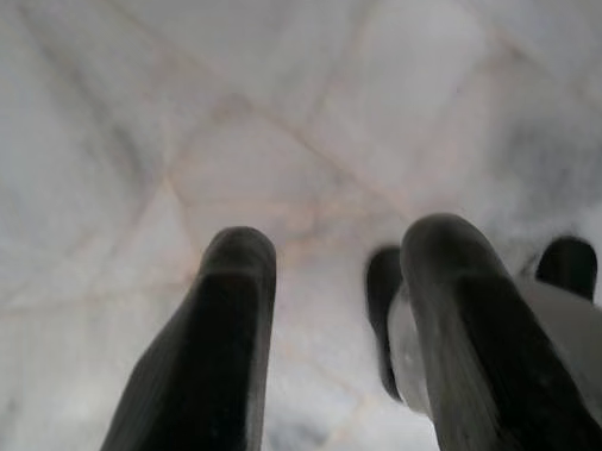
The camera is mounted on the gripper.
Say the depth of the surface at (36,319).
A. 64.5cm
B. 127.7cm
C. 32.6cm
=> A
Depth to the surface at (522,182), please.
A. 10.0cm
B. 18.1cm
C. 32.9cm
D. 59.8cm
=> D
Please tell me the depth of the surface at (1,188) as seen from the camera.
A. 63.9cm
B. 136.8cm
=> A
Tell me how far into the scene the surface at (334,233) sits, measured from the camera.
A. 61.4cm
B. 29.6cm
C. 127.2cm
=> A
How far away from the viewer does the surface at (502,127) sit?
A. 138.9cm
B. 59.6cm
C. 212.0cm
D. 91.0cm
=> B
